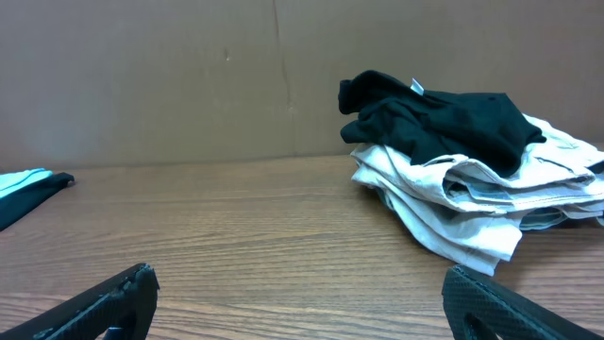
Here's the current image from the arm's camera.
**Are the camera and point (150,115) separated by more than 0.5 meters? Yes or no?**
yes

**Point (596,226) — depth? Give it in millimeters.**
~356 millimeters

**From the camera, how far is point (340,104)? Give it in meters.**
~0.445 meters

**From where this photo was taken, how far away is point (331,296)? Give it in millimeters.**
~315 millimeters

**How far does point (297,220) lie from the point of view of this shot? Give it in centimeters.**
~44.2 centimeters

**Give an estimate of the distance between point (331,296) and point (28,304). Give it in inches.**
~14.0 inches

